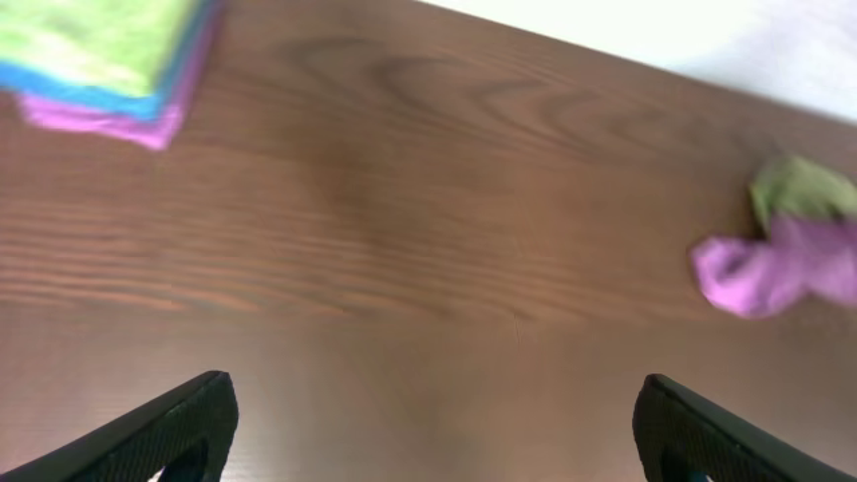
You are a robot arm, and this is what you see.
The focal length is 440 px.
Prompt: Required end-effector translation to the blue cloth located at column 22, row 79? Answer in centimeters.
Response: left 28.9; up 4.1; forward 25.3

